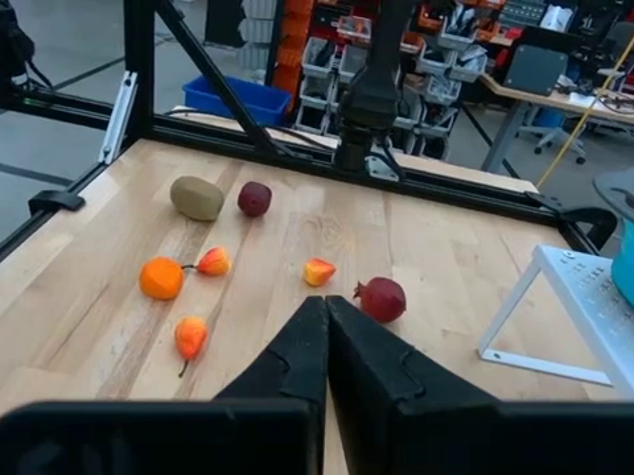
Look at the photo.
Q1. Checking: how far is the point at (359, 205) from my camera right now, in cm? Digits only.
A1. 67.5

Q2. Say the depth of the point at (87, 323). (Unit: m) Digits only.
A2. 0.375

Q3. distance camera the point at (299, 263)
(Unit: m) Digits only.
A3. 0.520

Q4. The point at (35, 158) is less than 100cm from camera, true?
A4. No.

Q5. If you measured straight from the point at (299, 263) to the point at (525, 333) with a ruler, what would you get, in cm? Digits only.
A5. 26.9

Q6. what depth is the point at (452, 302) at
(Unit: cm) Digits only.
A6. 52.3

